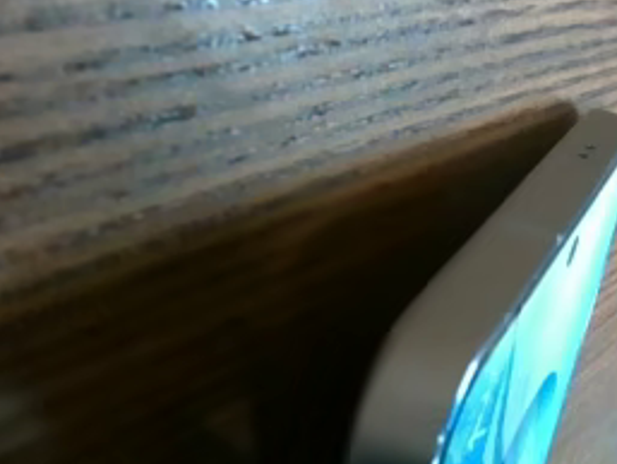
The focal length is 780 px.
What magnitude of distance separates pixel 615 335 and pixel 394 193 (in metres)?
0.104

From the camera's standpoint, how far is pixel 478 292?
64mm

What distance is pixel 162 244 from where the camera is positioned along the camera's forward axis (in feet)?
0.199

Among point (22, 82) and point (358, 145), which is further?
point (358, 145)

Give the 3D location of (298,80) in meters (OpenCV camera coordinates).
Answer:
(-0.001, -0.012, 0.065)

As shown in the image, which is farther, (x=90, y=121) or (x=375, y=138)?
(x=375, y=138)

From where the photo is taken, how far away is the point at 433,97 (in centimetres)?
7.8

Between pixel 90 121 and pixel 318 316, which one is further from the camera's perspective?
pixel 318 316

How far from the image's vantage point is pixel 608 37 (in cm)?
10.1

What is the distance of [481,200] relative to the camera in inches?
3.68

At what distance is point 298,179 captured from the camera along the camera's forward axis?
69mm

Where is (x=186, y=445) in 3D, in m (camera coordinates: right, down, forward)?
(-0.011, 0.019, 0.071)

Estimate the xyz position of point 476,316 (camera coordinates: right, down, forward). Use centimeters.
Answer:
(1.3, 0.7, 6.1)

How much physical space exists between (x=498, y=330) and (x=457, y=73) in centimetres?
3.1

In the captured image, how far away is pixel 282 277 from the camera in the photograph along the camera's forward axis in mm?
72

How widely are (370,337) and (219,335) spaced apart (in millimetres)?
24

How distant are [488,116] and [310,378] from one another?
0.035 m

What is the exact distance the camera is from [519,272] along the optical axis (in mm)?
66

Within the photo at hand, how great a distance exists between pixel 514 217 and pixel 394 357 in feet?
0.081

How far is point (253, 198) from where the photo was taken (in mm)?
66
